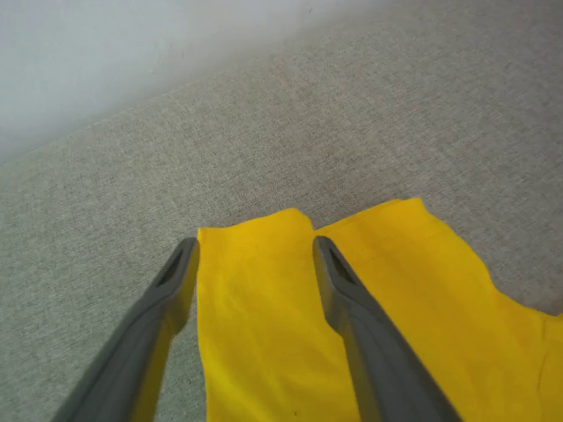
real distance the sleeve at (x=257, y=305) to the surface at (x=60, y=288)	10 centimetres
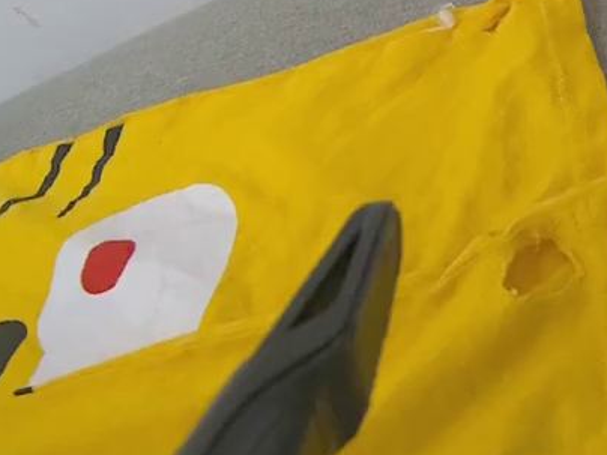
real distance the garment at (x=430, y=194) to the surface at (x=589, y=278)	7 centimetres
